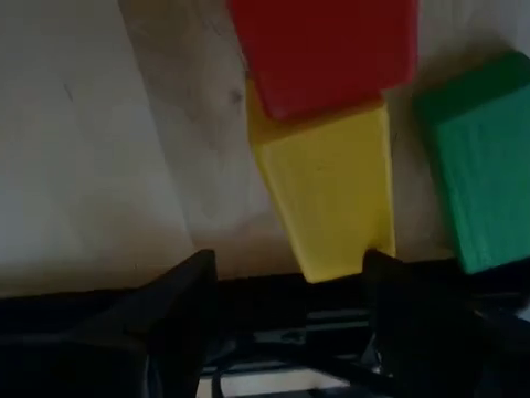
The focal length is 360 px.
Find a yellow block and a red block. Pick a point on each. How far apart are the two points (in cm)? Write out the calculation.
Yellow block: at (325, 188), depth ≈ 8.6 cm
Red block: at (325, 50), depth ≈ 6.2 cm
Difference in the image plane ≈ 2.4 cm
Depth difference = 8.6 − 6.2 = 2.4 cm
Distance = √(difference in the image plane² + depth difference²) = √(2.4² + 2.4²) = 3.4 cm
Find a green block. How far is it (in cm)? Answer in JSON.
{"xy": [479, 156], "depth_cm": 10.0}
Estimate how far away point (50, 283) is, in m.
0.152
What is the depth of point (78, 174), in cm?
11.1
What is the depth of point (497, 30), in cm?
9.0
